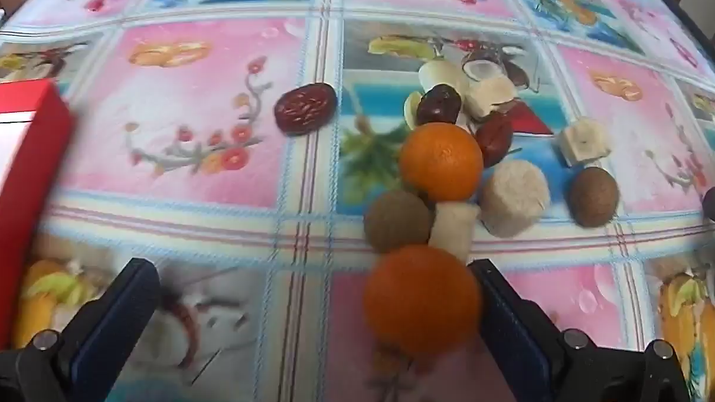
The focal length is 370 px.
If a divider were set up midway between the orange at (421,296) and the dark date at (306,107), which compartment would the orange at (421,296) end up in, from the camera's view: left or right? Right
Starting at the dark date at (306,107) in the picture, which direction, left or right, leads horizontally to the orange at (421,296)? Right
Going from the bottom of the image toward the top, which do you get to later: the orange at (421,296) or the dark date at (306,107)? The dark date
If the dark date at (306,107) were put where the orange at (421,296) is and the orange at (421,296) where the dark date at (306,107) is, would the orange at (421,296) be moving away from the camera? Yes
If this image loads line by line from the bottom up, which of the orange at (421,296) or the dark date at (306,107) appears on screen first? The orange
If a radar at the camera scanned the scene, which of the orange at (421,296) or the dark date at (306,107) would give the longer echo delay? The dark date
